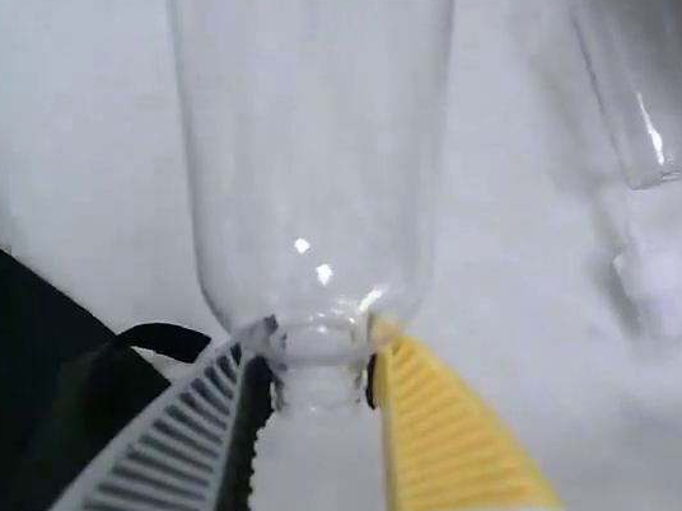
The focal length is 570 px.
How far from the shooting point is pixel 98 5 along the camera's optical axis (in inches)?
12.73

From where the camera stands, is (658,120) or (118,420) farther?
(118,420)

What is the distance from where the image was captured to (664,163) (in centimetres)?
24.1

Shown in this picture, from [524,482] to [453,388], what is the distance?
0.025 metres

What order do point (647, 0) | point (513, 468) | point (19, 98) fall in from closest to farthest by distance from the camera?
point (513, 468) < point (647, 0) < point (19, 98)

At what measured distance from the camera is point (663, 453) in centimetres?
26.5

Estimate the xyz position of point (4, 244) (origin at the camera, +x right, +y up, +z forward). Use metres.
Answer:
(-0.229, 0.007, 0.391)

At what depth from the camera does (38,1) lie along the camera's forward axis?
337 mm

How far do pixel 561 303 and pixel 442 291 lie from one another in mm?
55

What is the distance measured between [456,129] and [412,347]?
17.3 centimetres

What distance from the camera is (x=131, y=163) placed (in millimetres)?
339

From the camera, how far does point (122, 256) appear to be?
1.169 ft

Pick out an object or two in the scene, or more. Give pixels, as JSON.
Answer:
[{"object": "clear bottle", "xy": [311, 129]}]

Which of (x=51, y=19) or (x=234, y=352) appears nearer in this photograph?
(x=234, y=352)

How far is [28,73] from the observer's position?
0.352 meters

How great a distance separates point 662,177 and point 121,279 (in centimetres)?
30.0

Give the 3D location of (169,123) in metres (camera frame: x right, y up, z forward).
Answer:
(-0.097, 0.074, 0.324)

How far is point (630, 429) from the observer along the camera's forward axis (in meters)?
0.268
